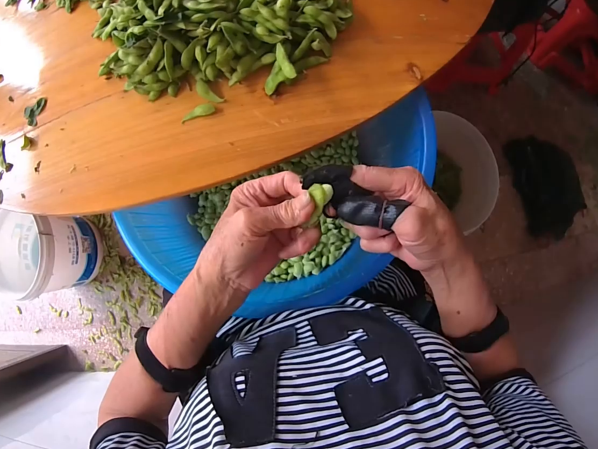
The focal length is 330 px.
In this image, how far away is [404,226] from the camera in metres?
0.241

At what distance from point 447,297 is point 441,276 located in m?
0.028

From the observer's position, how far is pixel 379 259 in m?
0.328

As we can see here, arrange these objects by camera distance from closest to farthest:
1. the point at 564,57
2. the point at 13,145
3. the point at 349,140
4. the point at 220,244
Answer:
the point at 220,244 → the point at 13,145 → the point at 349,140 → the point at 564,57

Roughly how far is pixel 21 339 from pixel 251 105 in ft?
4.710

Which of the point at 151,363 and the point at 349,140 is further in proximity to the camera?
the point at 349,140

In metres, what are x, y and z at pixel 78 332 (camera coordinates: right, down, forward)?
(-0.811, 0.399, 0.974)

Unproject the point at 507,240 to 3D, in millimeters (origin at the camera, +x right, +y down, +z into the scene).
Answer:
(787, 55, 1060)

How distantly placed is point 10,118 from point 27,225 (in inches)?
28.81

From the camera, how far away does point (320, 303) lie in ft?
1.088

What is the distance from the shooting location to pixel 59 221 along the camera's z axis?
0.773 meters

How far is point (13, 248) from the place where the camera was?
0.776 m

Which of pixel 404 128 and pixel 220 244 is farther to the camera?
pixel 404 128

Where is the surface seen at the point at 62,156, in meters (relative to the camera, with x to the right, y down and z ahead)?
(-0.272, -0.082, 0.305)

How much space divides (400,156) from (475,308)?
0.662 ft

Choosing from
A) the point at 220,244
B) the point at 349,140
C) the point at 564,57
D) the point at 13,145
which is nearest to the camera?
the point at 220,244

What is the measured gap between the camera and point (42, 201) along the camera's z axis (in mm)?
302

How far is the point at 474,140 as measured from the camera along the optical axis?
0.721m

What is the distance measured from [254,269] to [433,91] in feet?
3.511

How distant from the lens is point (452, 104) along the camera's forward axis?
41.62 inches

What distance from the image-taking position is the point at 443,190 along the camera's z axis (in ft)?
3.039

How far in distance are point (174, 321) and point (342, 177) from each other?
7.73 inches
